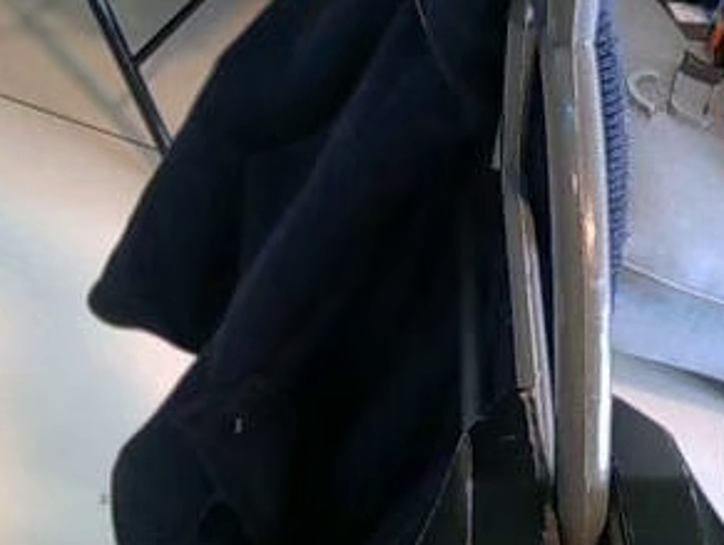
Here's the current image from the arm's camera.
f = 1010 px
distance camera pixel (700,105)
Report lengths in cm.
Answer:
About 92.7 cm from the camera.
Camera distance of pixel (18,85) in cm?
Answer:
Depth: 118.6 cm.
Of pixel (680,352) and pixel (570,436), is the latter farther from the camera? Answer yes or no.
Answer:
no
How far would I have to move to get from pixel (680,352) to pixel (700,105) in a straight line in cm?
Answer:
Looks like 24.0 cm.
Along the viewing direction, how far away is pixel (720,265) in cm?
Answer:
86.9 cm or so.
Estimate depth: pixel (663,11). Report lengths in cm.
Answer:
Around 98.1 cm.
